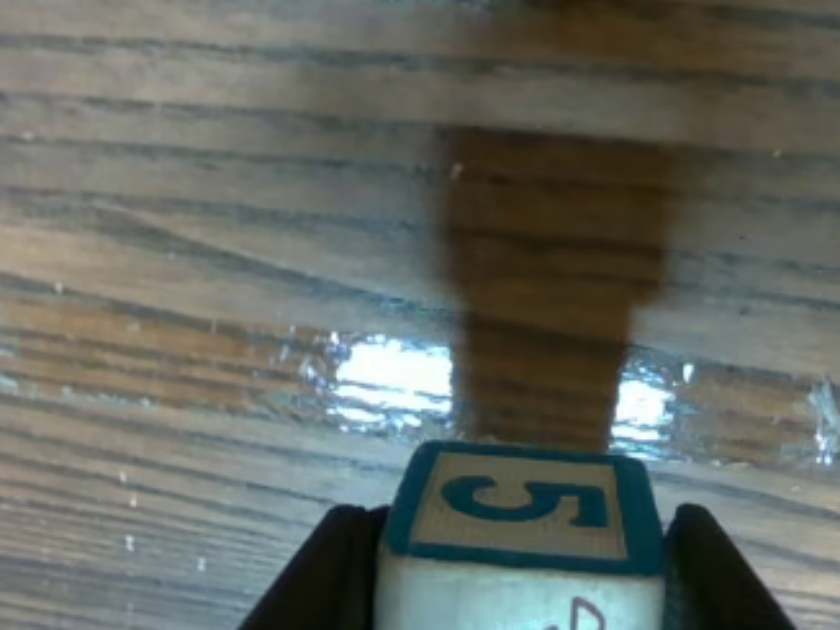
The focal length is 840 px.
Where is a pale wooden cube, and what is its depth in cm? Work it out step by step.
Position in the image: (520, 595)
Opposite edges: (379, 581), (664, 588)
Size in the image = sqrt((664 - 379)^2 + (588 - 581)^2) = 285 px
Actual size: about 2.6 cm
Distance from the camera = focal length * actual size / size in the image = 840 * 2.6 / 285 = 7.7 cm
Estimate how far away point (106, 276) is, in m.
0.120
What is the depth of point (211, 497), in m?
0.138
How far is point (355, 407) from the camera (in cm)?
12.7
